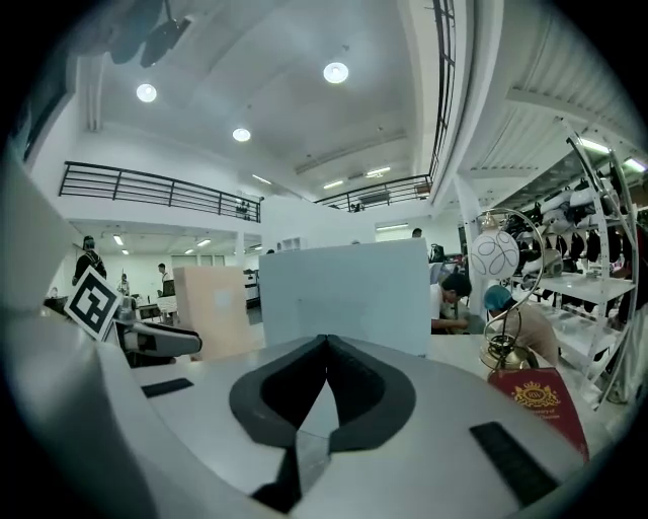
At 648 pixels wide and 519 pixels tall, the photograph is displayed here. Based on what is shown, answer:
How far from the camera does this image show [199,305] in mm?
302

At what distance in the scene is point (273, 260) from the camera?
221 mm

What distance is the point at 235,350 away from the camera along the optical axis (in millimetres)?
405

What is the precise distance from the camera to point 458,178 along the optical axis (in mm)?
1942

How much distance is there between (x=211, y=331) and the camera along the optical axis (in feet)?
1.061

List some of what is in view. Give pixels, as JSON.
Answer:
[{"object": "ball", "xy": [495, 253]}, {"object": "white box", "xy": [344, 295]}]

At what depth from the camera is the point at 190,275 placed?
0.287m

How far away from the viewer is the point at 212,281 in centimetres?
35.5

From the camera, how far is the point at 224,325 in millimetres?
379
